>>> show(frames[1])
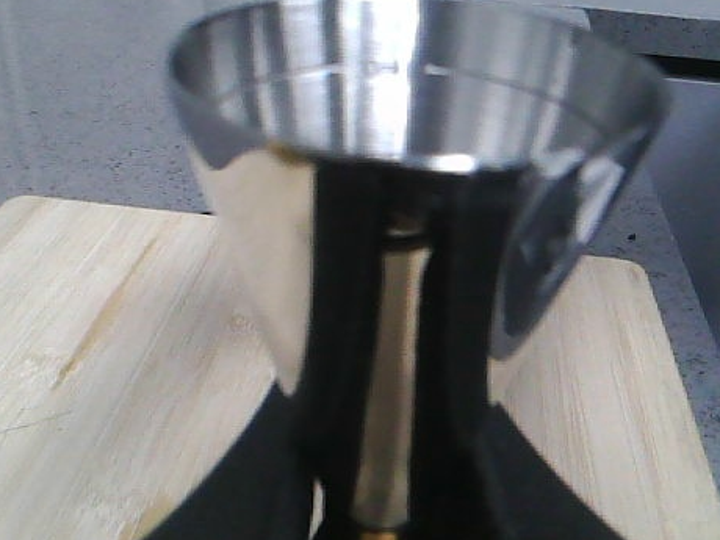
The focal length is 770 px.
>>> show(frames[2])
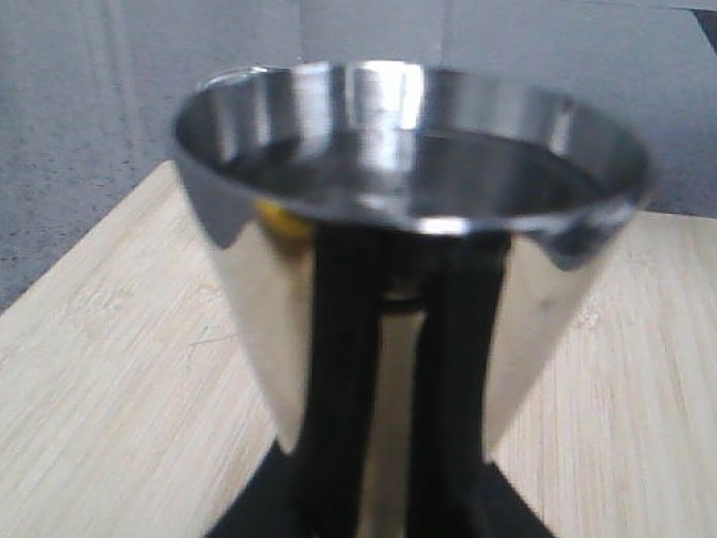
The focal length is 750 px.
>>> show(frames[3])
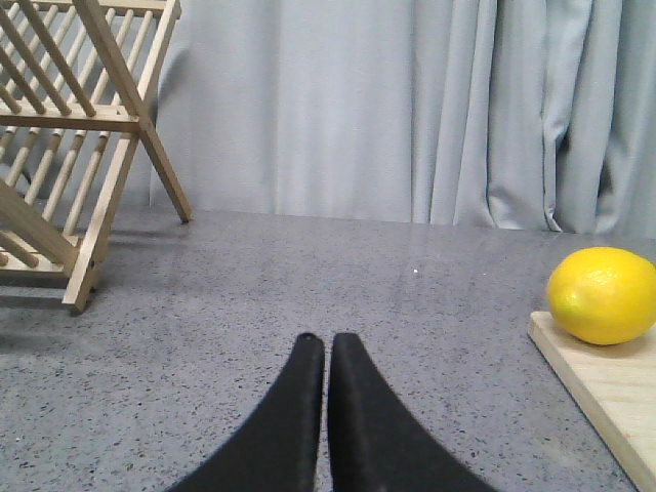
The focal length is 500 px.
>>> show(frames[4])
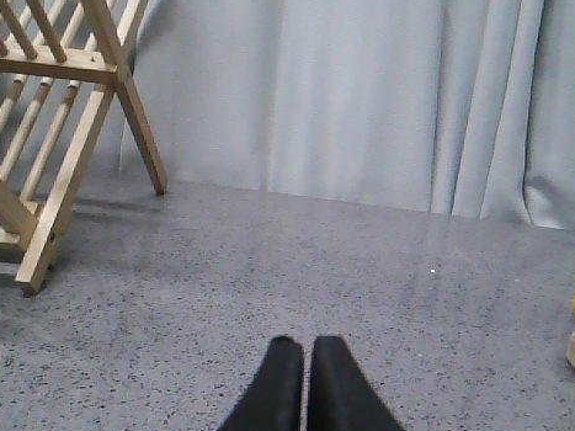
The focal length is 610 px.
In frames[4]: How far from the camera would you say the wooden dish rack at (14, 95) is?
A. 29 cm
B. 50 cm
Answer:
B
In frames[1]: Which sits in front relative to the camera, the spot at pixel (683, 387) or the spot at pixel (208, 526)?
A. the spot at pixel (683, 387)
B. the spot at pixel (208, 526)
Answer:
B
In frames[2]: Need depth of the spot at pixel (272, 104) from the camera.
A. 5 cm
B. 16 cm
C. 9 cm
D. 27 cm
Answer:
C
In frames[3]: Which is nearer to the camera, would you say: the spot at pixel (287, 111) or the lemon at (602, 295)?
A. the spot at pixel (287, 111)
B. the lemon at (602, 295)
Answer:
B
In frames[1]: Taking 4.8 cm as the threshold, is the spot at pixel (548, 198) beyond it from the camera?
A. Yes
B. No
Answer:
A
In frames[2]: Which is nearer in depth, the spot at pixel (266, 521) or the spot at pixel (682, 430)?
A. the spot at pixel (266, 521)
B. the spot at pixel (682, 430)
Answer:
A
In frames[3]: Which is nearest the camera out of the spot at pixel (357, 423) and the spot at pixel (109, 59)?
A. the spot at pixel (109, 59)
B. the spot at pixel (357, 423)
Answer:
B
